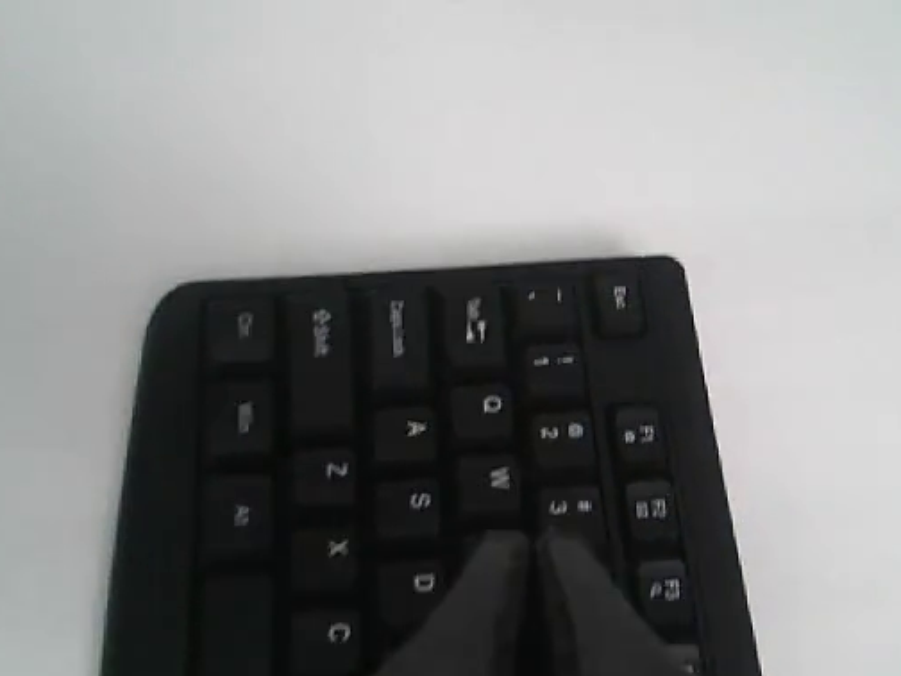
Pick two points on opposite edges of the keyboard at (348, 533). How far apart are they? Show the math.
Actual span ≈ 14.4 cm
Endpoints: (110, 579), (718, 463)
Span in the image = √((718 − 110)² + (579 − 463)²) = 619 px
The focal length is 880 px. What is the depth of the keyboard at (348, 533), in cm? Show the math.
Depth = focal length × actual span ÷ span in the image = 880 × 14.4 ÷ 619 = 20.5 cm
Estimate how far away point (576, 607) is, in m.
0.092
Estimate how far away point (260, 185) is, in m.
0.255
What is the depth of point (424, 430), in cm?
21.1
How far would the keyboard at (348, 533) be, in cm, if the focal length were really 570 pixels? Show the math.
Depth = focal length × actual span ÷ span in the image = 570 × 14.4 ÷ 619 = 13.3 cm
